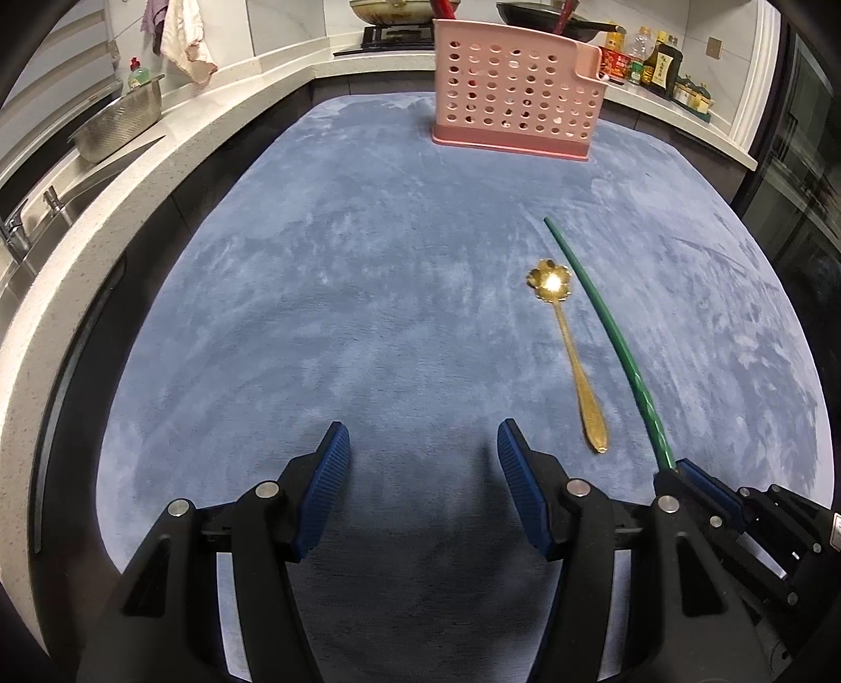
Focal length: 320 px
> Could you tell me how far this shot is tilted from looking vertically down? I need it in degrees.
31 deg
